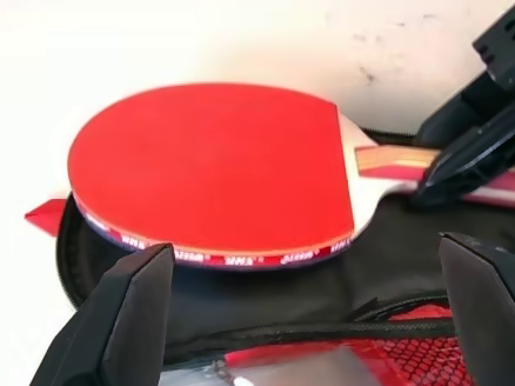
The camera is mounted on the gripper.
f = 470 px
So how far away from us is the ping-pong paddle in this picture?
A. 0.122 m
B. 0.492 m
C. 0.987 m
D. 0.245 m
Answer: D
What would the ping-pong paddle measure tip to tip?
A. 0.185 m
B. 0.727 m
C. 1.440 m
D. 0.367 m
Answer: A
